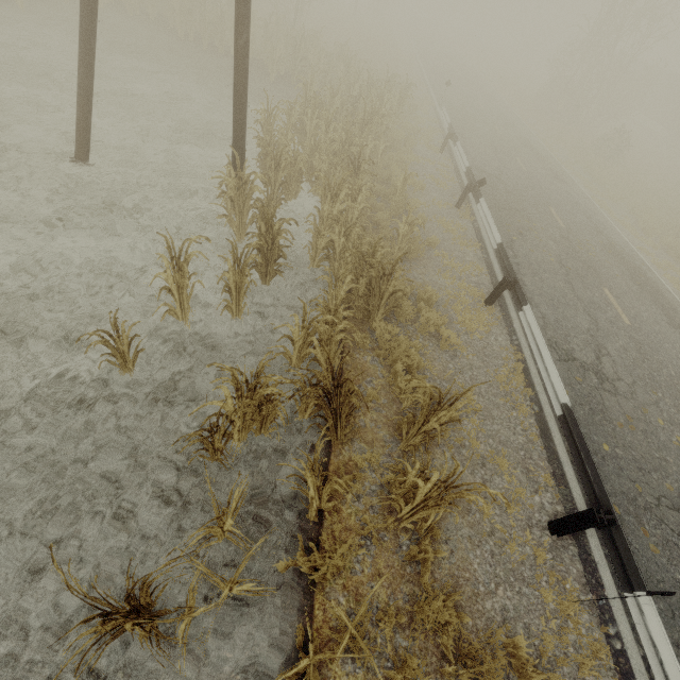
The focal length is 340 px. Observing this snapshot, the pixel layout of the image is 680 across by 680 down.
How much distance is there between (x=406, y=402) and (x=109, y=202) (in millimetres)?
7795

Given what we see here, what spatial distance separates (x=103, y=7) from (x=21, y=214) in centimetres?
1673

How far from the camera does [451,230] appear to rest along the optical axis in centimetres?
1038

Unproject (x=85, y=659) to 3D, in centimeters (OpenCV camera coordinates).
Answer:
(-248, 312, 332)

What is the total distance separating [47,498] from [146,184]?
737cm

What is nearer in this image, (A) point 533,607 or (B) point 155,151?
(A) point 533,607

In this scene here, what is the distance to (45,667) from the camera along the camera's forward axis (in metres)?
3.22

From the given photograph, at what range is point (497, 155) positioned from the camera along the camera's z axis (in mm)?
16359

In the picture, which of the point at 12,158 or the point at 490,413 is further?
the point at 12,158

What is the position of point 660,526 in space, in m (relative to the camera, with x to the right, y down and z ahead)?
(5.07, 2.95, 5.38)

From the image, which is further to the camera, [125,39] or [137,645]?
[125,39]

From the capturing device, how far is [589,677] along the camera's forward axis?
3969mm

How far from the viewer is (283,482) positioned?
15.7 ft

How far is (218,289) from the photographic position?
6824 mm

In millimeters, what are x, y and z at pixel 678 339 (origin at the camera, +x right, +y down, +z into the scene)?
(9424, -15, 9469)

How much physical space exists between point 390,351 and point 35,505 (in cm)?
529

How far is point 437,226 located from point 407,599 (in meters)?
9.43

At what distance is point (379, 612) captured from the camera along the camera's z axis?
3705mm

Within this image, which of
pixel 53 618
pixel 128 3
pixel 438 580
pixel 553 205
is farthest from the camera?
pixel 128 3

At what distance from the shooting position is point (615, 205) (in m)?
17.4

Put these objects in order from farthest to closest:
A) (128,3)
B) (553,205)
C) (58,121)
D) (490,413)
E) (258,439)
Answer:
(128,3) → (553,205) → (58,121) → (490,413) → (258,439)

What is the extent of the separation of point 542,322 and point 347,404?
633 centimetres

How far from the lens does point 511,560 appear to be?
4660mm
